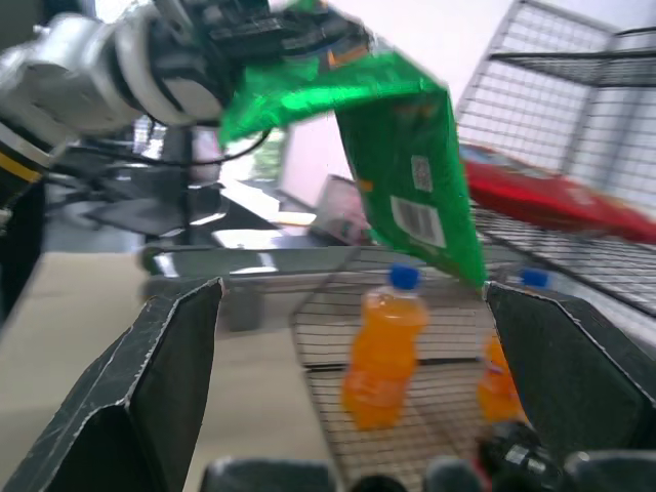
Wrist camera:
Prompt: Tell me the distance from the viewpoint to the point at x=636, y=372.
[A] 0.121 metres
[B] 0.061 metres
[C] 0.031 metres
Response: [B] 0.061 metres

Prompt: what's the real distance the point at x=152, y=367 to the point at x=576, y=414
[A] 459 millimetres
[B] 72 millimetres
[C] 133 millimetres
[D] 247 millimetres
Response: [B] 72 millimetres

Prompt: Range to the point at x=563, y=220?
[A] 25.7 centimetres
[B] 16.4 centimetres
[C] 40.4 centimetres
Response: [A] 25.7 centimetres

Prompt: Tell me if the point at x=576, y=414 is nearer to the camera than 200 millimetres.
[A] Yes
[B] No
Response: [A] Yes

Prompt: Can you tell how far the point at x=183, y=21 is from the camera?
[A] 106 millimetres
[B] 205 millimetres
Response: [B] 205 millimetres

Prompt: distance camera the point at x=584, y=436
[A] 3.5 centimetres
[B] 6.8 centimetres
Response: [B] 6.8 centimetres

